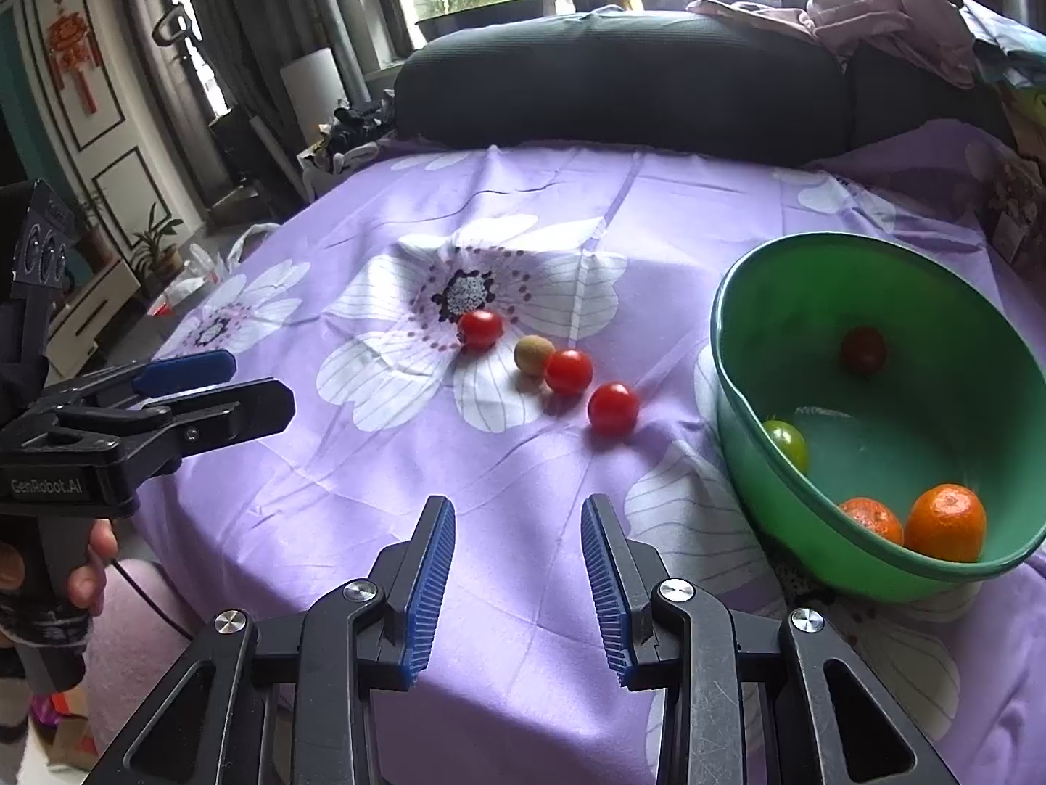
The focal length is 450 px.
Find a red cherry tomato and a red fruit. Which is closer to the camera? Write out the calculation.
Red cherry tomato: at (569, 367), depth ≈ 25.3 cm
Red fruit: at (481, 328), depth ≈ 29.7 cm
Depths: 25.3 < 29.7
Answer: red cherry tomato
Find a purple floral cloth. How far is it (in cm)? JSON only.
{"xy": [606, 252], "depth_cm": 30.9}
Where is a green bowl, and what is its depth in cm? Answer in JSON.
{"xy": [868, 442], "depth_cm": 19.5}
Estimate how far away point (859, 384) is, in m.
0.220
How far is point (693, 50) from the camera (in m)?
0.443
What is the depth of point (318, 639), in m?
0.062
